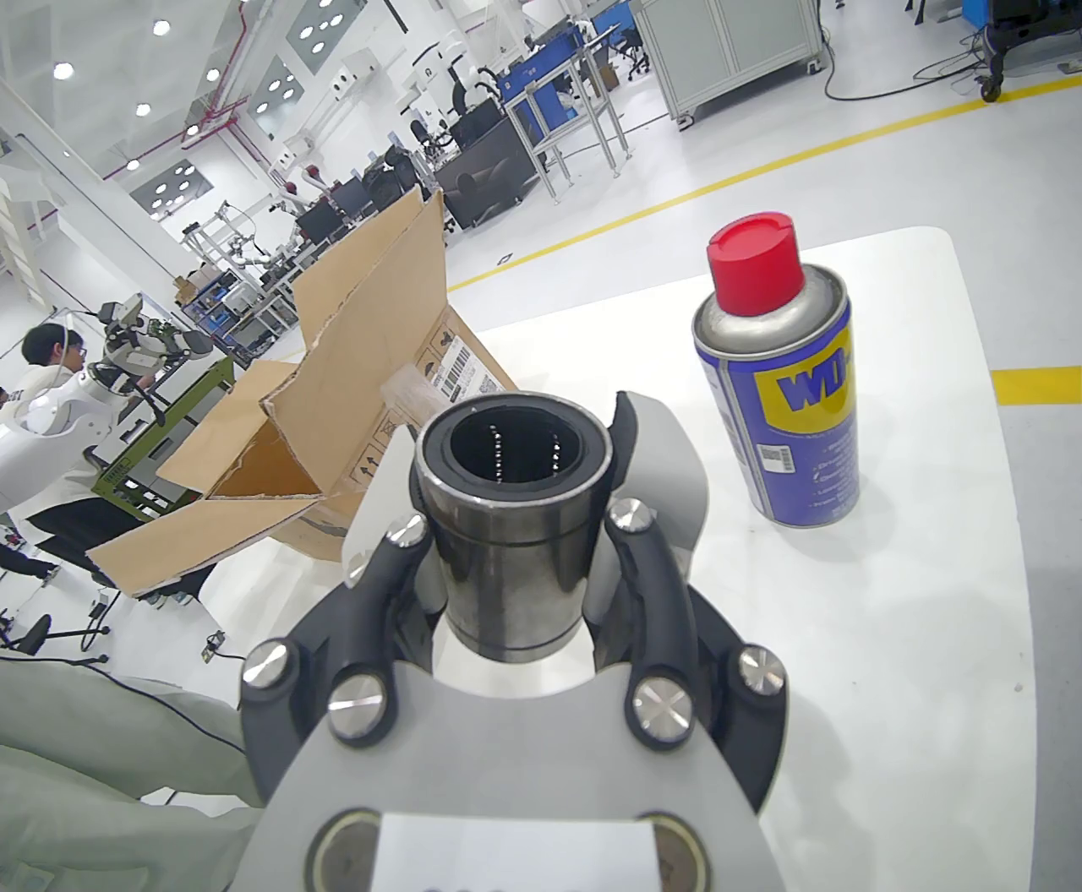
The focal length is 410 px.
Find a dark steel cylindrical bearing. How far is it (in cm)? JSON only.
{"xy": [510, 522], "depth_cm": 8.8}
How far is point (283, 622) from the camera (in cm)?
49.0
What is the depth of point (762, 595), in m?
0.245
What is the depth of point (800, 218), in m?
1.520
